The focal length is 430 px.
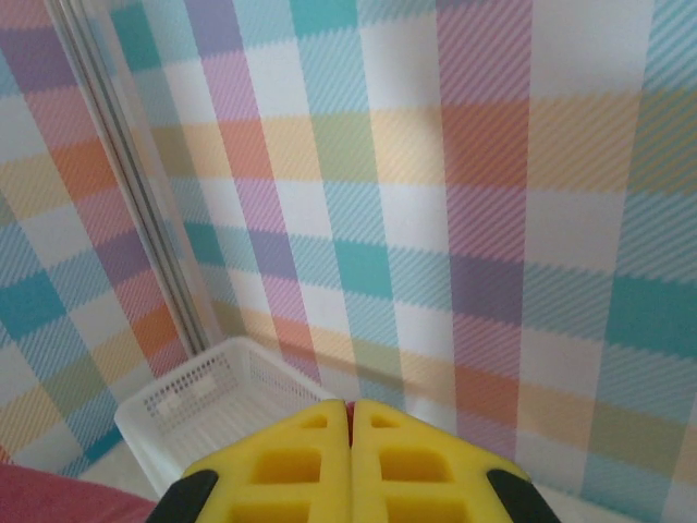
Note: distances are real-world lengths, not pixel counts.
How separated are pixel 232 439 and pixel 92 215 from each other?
0.471 metres

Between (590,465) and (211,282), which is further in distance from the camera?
(211,282)

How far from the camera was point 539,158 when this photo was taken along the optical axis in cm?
42.2

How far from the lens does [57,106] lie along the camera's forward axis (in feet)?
2.256

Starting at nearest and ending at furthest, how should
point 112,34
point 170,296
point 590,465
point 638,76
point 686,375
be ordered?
point 638,76, point 686,375, point 590,465, point 112,34, point 170,296

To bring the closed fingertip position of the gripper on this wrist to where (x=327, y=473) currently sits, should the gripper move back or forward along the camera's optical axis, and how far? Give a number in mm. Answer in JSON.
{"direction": "back", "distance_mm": 29}

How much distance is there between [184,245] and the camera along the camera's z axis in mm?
846

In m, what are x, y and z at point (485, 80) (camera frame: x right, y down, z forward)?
(0.139, -0.179, 0.417)

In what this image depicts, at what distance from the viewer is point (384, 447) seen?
0.231 feet

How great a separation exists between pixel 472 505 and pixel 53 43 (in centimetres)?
86.7

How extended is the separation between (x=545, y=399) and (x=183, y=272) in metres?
0.708

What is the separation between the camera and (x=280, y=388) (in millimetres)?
788

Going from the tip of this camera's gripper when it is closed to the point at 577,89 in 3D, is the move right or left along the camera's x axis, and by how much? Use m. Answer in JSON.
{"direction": "right", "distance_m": 0.208}

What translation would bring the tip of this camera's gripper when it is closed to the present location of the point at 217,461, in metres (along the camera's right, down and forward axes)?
(-0.021, -0.004, -0.026)

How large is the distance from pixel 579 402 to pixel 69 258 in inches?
32.14

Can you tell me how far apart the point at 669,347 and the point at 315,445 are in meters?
0.502

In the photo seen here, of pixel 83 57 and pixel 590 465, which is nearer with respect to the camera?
pixel 590 465

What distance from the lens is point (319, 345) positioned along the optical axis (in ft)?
2.487

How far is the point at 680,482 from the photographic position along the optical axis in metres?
0.499

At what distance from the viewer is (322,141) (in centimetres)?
55.4

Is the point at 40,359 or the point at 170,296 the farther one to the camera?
the point at 170,296

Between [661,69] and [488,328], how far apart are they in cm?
32.3

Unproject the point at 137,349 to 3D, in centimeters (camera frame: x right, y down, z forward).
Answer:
(-42.1, 17.7, 87.2)

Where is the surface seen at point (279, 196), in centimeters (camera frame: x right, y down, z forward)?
(-9.6, -9.9, 64.3)

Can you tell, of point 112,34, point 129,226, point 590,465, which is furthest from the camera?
point 129,226

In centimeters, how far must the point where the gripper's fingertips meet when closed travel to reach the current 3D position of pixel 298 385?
64.9

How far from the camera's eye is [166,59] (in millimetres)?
640
